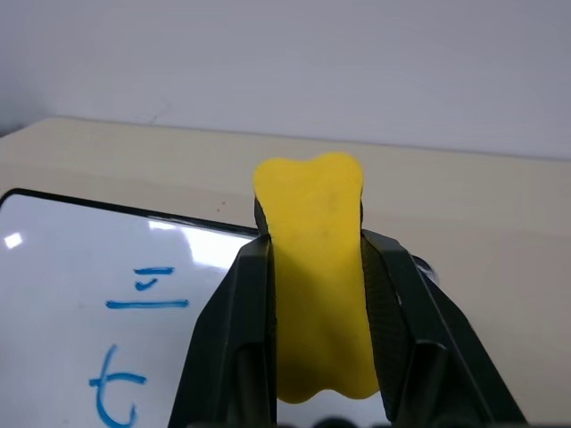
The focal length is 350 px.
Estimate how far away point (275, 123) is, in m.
0.497
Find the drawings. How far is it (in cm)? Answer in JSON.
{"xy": [109, 378], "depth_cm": 18.6}
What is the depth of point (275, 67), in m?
0.438
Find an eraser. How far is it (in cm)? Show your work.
Location: (317, 268)
Endpoints: (307, 161), (324, 388)
Span in the image = √((324 - 307)² + (388 - 161)²) = 228 px
Actual span ≈ 6.0 cm
Depth = focal length × actual span / span in the image = 350 × 6.0 / 228 = 9.2 cm
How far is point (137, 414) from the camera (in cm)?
17.8
